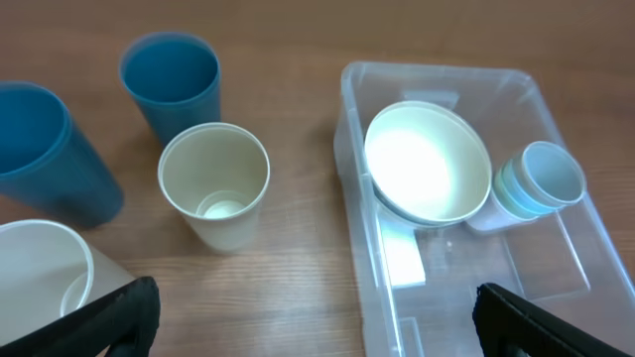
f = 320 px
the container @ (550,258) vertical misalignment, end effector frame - 20.0 centimetres down
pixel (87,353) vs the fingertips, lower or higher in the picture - lower
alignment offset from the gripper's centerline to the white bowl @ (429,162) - 15.9 centimetres right, then 11.0 centimetres down
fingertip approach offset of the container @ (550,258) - 25.5 centimetres
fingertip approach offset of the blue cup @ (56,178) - 17.0 centimetres
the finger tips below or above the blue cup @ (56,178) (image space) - below
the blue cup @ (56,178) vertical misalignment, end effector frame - 4.4 centimetres down
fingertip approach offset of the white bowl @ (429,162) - 35.8 centimetres
